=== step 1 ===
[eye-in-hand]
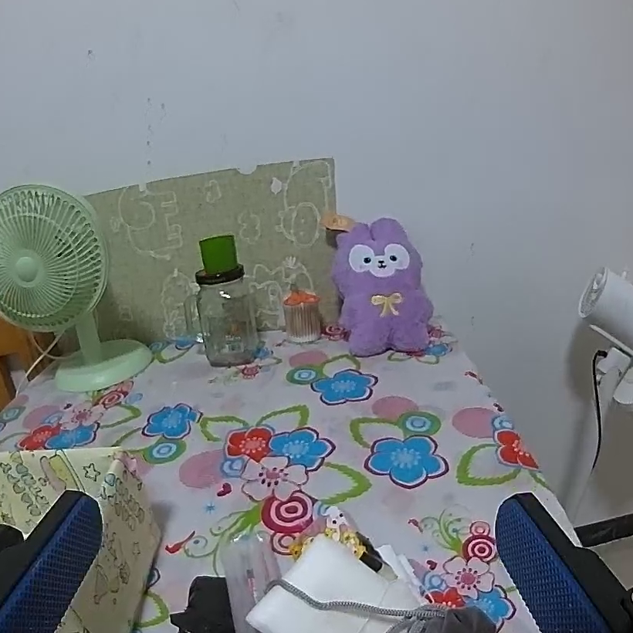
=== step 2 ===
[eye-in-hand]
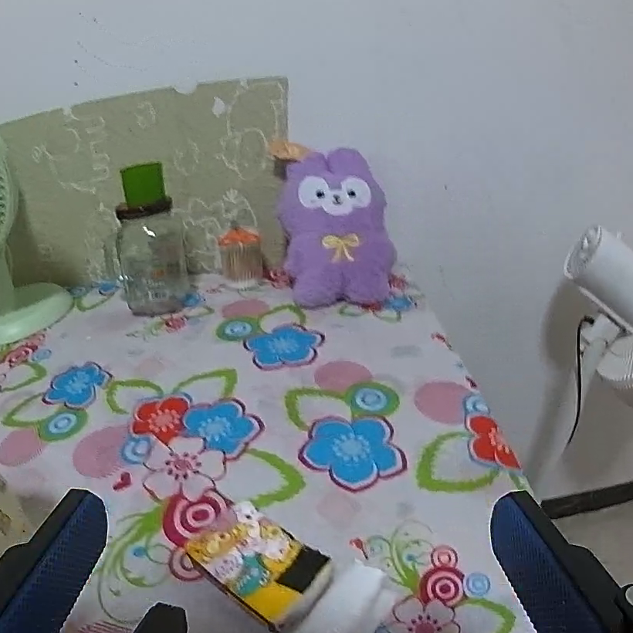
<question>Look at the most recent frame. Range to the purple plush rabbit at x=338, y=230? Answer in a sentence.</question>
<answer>I'd estimate 558 millimetres.</answer>
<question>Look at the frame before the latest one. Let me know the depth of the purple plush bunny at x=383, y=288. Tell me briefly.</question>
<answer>Roughly 678 millimetres.</answer>
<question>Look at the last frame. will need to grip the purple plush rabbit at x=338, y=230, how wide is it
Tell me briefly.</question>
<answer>Approximately 129 millimetres.</answer>
